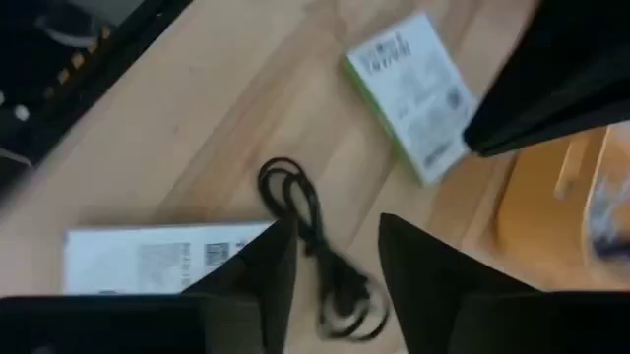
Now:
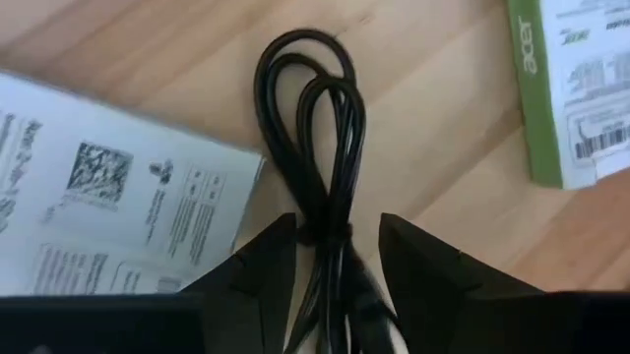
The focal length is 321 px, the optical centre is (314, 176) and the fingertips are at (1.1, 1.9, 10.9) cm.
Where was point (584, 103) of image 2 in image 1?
[419, 141]
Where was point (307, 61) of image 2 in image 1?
[279, 170]
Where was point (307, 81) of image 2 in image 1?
[283, 179]
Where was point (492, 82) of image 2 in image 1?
[377, 141]
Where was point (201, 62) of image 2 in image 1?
[235, 190]
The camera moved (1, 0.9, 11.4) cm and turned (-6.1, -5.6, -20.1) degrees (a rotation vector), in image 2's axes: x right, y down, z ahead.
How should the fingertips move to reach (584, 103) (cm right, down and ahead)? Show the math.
Match in image 1: (419, 141)
Lens distortion: small
With the camera's turn undone = (419, 141) rotated by (6.1, 5.6, 20.1) degrees = (468, 151)
Parallax in x = 468 − 584 = -116 px
Pixels from centre = 468 − 314 = 154 px
Depth = (focal length × move right − pixels from centre × move ahead) ÷ parallax = (321 × 1 − 154 × 11.4) ÷ (-116) = (321 − 1755.6) ÷ (-116) = -1434.6 ÷ (-116) = 12.4 cm
Right of the camera ≈ 10.6 cm
Down from the camera ≈ -2.9 cm
From the fingertips = (right, down, depth) − fingertips = (10.6, -2.9, 12.4) − (1.1, 1.9, 10.9) = (9.5, -4.8, 1.5) cm
Would closing now pinch that exact spot? no
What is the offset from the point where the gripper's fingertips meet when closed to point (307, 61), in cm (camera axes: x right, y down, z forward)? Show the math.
Match in image 1: (279, 170)
Lens distortion: small
With the camera's turn undone = (279, 170) rotated by (6.1, 5.6, 20.1) degrees = (320, 130)
Parallax in y = 130 − 61 = 69 px
Pixels from centre = 130 − 176 = -46 px
Depth = (focal length × move down − pixels from centre × move ahead) ÷ parallax = (321 × 0.9 − (-46) × 11.4) ÷ 69 = (288.9 − (-524.4)) ÷ 69 = 813.3 ÷ 69 = 11.8 cm
Right of the camera = (x − centre x) × depth ÷ focal length = (307 − 314) × 11.8 ÷ 321 = -0.3 cm
Down from the camera = (y − centre y) × depth ÷ focal length = (61 − 176) × 11.8 ÷ 321 = -4.2 cm
From the fingertips = (right, down, depth) − fingertips = (-0.3, -4.2, 11.8) − (1.1, 1.9, 10.9) = (-1.4, -6.1, 0.9) cm
Would closing now pinch that exact spot? no
